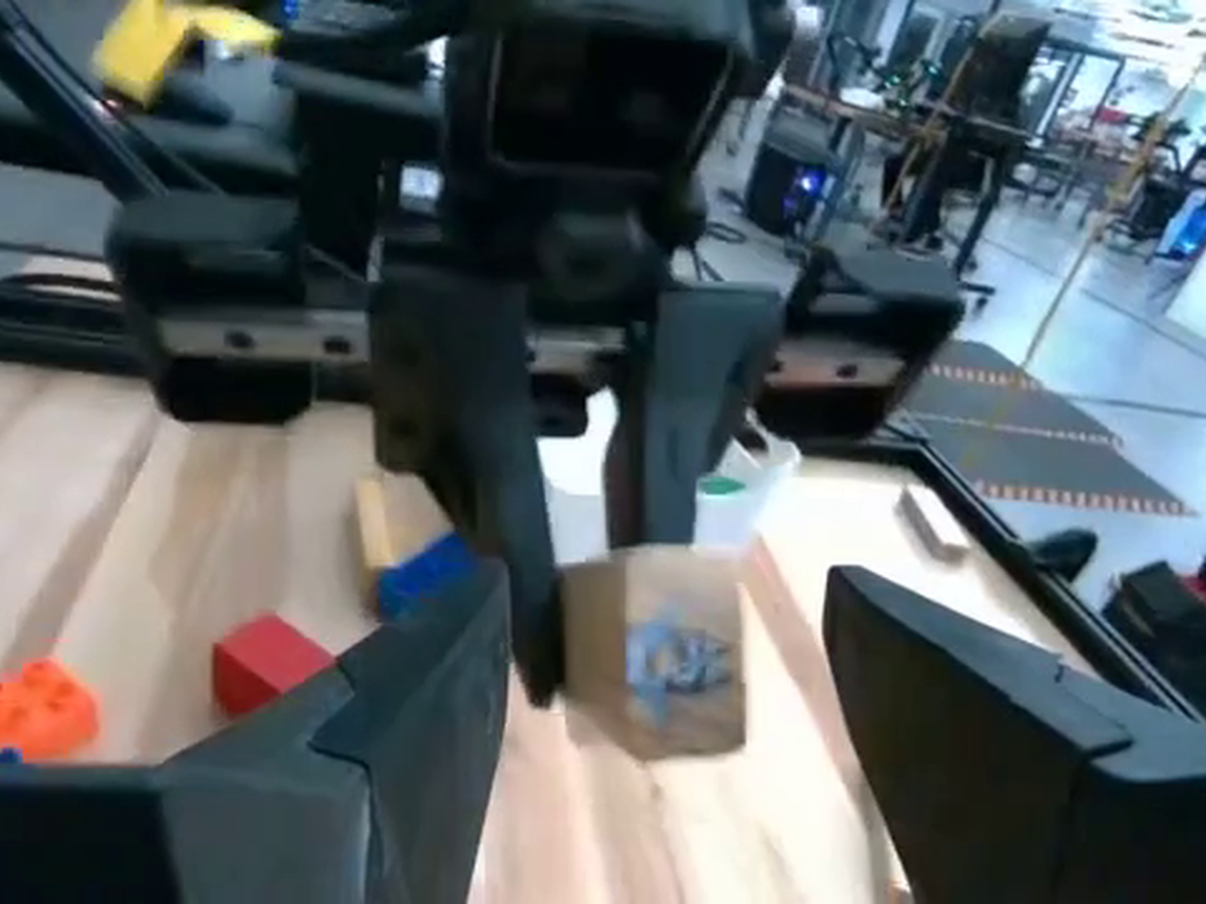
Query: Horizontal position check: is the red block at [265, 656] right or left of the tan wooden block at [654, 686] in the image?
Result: left
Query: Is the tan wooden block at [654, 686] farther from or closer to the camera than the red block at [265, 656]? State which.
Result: closer
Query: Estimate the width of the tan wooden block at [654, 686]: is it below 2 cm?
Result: no
